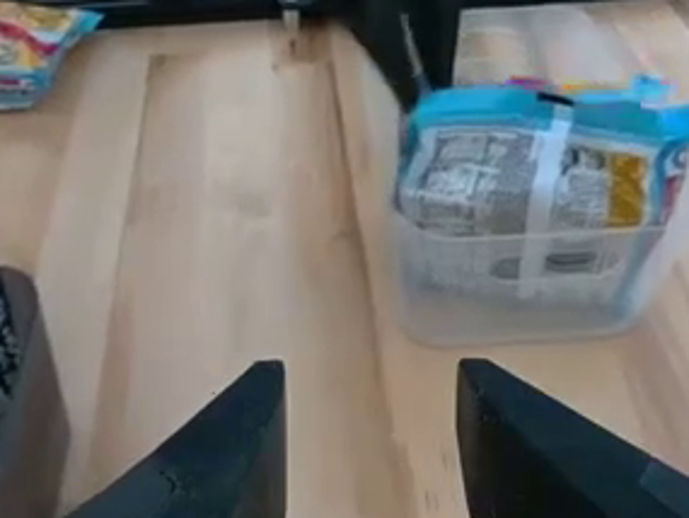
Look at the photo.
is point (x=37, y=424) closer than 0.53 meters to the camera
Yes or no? yes
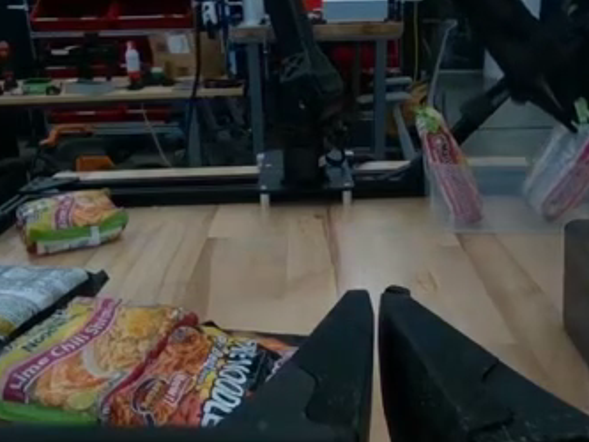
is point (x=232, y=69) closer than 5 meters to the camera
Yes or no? yes
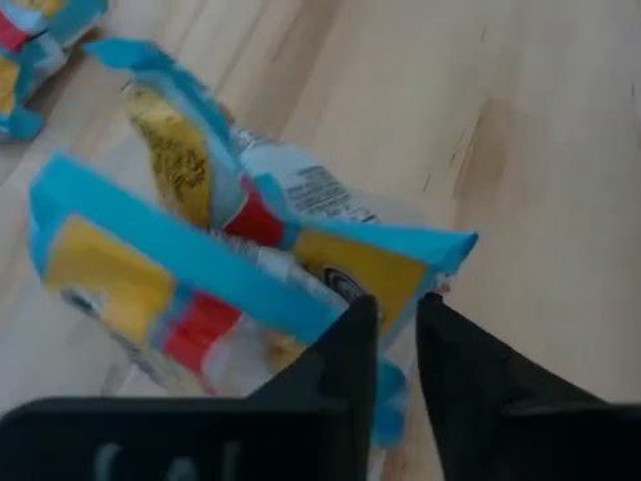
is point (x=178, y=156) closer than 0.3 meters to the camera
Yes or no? yes
